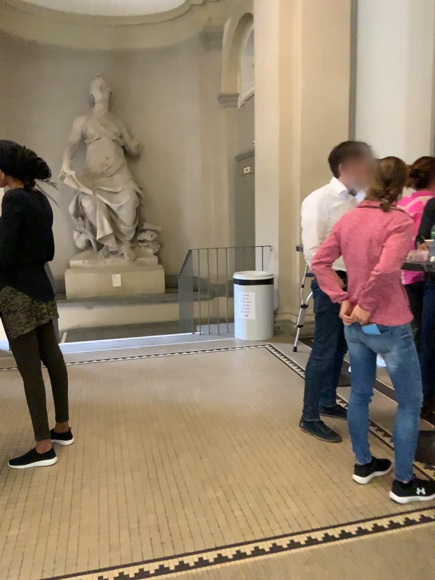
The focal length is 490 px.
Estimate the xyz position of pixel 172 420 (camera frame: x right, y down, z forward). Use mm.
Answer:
(-305, 886, 3305)

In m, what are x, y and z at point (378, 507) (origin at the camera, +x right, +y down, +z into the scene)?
(0.76, 1.03, 2.30)

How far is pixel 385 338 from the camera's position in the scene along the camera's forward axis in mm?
2312

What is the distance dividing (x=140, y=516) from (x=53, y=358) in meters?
1.08

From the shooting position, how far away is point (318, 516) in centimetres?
225

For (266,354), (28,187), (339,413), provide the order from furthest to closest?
(266,354) > (339,413) > (28,187)

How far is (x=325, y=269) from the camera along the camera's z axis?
7.97 ft

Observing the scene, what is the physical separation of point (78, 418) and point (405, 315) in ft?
7.46

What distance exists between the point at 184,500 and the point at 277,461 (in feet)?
2.02

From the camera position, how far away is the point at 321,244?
2.44 m

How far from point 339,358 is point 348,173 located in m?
1.15

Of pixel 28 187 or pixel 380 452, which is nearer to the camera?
pixel 28 187

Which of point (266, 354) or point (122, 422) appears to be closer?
point (122, 422)

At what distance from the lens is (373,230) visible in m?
2.26

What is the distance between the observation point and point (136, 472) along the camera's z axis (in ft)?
8.69

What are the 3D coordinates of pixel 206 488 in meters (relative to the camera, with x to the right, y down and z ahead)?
(-0.05, 1.01, 2.48)

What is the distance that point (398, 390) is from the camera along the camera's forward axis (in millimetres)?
2339

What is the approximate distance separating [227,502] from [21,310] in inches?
57.1

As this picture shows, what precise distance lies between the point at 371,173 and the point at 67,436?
7.22 feet

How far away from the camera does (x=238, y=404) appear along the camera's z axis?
356cm

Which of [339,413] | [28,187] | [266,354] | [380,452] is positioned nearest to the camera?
[28,187]

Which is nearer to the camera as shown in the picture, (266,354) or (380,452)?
(380,452)

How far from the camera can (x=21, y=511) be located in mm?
2329
